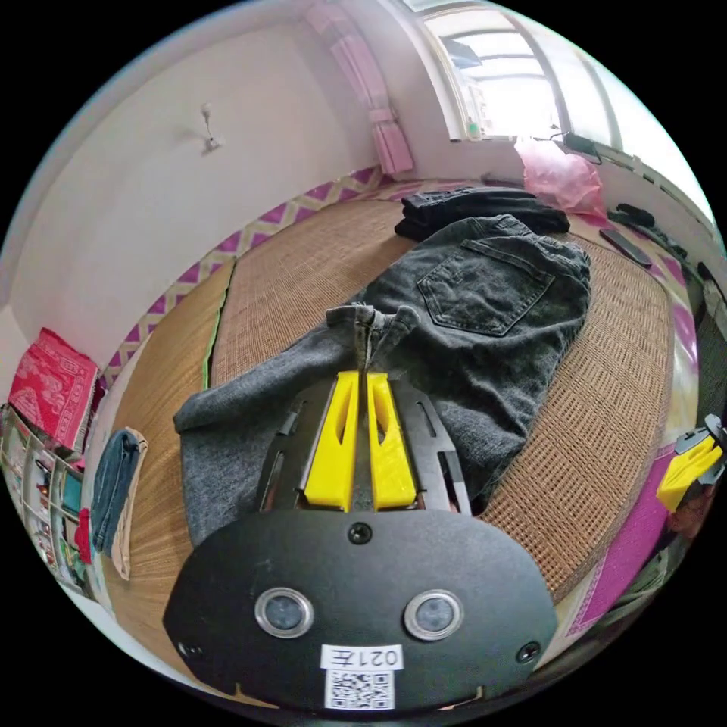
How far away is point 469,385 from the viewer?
284 mm

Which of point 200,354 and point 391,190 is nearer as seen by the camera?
point 200,354

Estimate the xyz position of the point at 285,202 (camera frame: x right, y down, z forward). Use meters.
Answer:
(-0.902, -1.875, 1.817)

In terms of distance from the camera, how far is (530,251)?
343mm

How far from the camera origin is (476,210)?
475 millimetres

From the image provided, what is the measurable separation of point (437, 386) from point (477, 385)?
59mm

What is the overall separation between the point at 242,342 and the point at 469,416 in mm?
659

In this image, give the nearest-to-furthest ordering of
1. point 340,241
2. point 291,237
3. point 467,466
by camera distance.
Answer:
point 467,466, point 340,241, point 291,237

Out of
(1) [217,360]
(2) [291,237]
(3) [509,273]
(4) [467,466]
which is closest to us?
(4) [467,466]

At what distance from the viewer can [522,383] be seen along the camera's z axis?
0.25 meters

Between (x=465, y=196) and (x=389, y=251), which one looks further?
(x=389, y=251)

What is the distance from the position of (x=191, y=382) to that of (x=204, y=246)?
2149 millimetres

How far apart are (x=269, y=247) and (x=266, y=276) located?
80.0 centimetres

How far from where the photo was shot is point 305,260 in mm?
907

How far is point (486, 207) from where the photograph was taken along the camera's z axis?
0.47 m

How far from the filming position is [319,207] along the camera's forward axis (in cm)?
199.0

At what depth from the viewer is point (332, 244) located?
3.094 feet

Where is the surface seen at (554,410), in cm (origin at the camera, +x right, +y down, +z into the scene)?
(27.9, 5.8, 24.0)

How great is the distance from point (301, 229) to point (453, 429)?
74.08 inches

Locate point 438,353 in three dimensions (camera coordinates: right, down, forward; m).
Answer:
(0.114, -0.030, 0.329)

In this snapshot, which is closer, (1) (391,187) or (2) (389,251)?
(2) (389,251)

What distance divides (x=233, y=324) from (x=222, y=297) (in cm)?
53.4

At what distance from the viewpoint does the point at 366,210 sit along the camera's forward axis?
1231 millimetres
